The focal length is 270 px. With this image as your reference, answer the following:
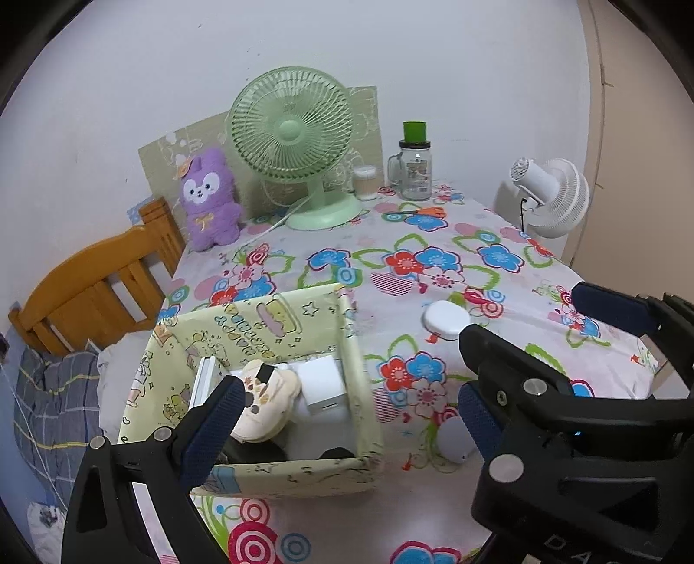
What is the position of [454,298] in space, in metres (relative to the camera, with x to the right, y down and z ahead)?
(0.133, -0.006, 0.320)

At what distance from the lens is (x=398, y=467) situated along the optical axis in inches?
7.65

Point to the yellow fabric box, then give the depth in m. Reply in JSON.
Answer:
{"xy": [278, 321], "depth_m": 0.237}

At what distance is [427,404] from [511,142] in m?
0.908

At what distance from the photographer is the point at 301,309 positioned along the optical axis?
232 millimetres

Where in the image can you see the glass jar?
(415,167)

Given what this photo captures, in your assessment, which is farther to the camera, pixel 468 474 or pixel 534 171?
pixel 534 171

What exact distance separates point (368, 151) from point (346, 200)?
0.173 meters

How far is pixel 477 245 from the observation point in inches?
16.50

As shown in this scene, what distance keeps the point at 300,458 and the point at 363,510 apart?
2.83 inches

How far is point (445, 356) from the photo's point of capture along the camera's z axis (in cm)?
27.2

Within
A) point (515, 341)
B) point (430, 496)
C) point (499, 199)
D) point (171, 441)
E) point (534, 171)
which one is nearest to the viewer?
point (171, 441)

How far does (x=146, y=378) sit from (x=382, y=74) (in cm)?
73.8

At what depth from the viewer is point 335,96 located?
0.328m

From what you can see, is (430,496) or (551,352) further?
(551,352)

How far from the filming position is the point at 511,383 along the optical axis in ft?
0.215

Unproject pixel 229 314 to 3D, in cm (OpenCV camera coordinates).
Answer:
(-11.0, 1.0, 22.6)

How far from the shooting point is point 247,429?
193mm

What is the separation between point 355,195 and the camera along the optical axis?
0.621m
